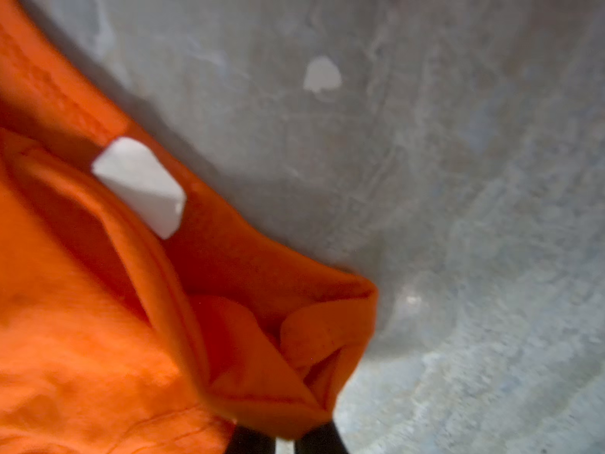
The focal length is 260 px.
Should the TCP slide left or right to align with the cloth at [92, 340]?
left

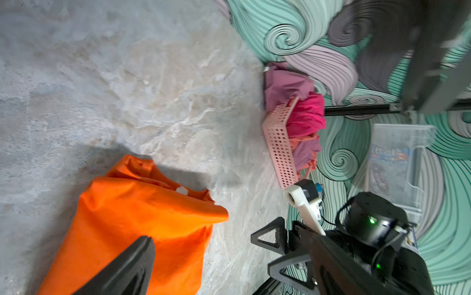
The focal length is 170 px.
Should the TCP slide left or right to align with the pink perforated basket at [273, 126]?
right

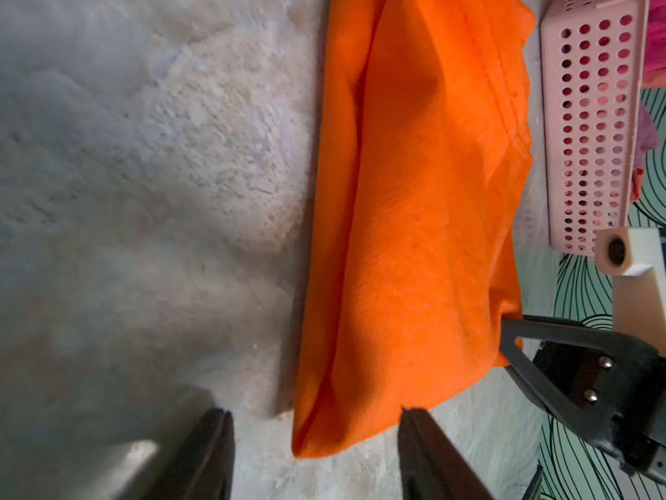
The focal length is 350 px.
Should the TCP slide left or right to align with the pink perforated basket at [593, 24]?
right

